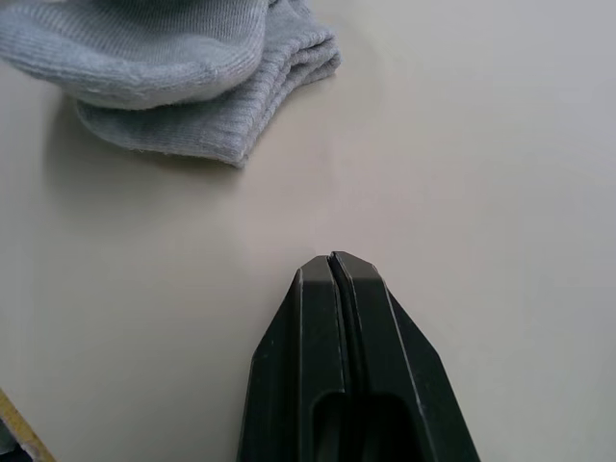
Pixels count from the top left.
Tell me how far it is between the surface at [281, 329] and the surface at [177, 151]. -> ~72 mm.
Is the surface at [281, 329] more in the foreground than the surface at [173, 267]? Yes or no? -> Yes.
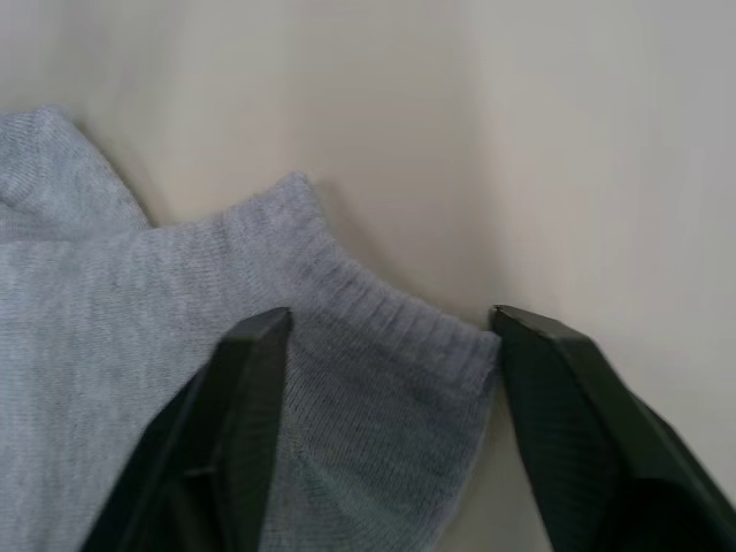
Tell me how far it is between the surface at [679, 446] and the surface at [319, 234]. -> ~74 mm.
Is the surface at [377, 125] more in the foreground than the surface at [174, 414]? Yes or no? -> No.
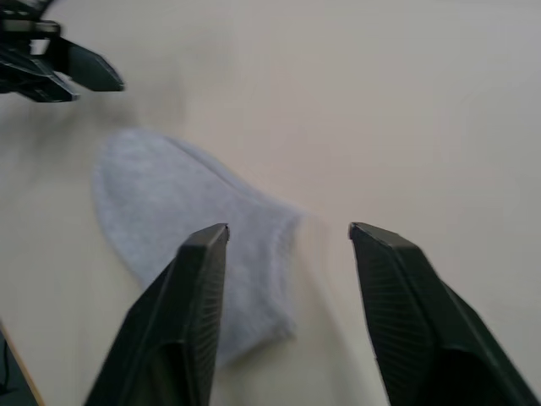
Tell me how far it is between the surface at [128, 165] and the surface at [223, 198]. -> ~103 mm.
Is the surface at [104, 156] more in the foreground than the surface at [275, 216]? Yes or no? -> No.
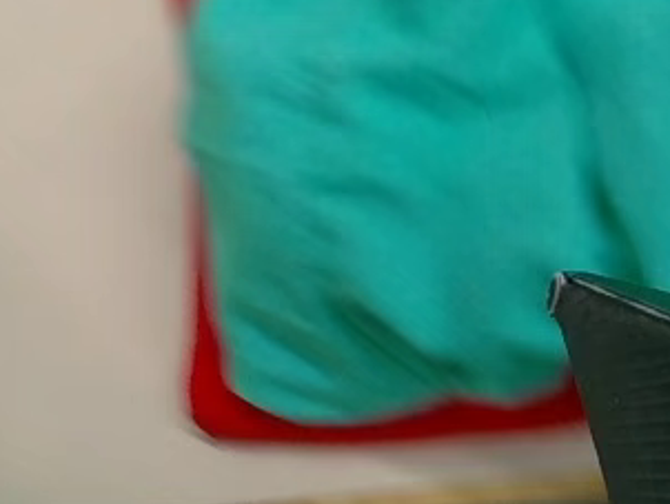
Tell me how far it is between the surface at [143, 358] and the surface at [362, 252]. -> ~93 mm.
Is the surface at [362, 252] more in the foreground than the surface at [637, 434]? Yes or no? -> No.
